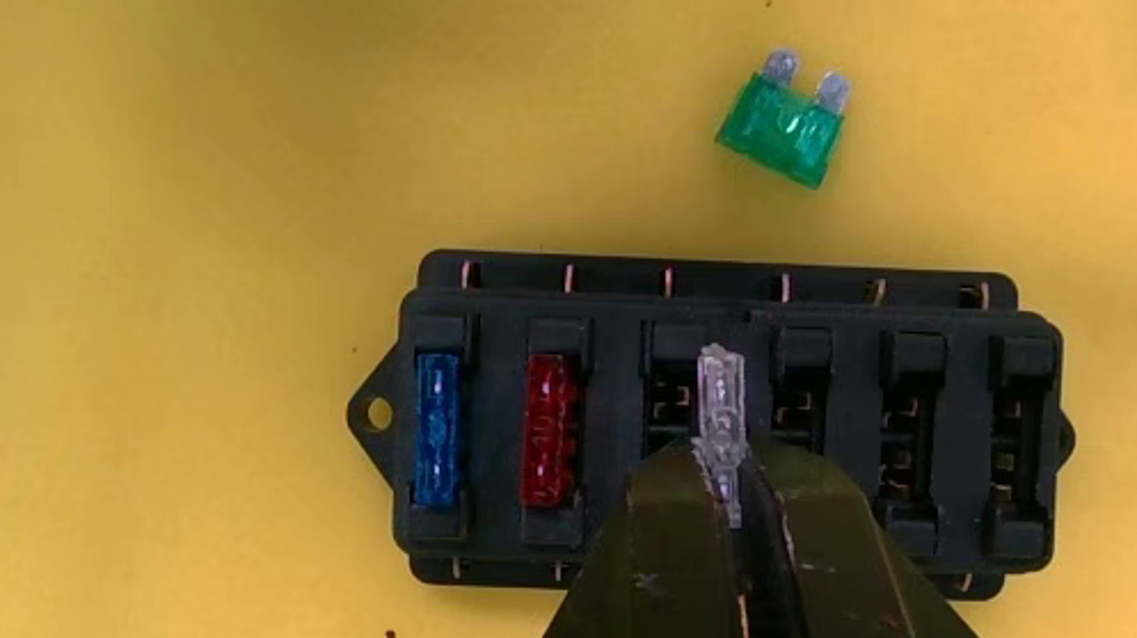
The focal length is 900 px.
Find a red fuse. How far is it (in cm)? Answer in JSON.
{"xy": [545, 431], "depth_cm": 11.6}
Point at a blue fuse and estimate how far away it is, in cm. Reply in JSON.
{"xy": [435, 431], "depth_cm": 11.5}
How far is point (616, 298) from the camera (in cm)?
12.2
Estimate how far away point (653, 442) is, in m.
0.12
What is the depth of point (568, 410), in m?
0.12
